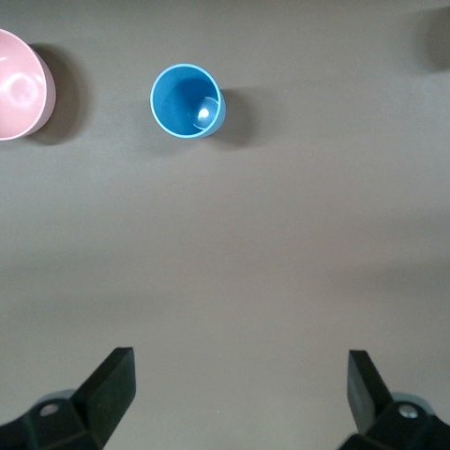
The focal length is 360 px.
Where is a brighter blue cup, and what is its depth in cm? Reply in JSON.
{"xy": [186, 97], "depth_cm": 46.9}
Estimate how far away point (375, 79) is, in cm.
48.3
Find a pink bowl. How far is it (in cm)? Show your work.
Location: (10, 89)
Edge pixels: (10, 33), (10, 139)
Apparent size = 139 - 33 = 106 px
True size ≈ 13.2 cm
Distance from the camera = focal length × true size / apparent size = 360 × 13.2 / 106 = 44.8 cm
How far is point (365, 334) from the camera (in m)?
0.56
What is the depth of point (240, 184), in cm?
51.8
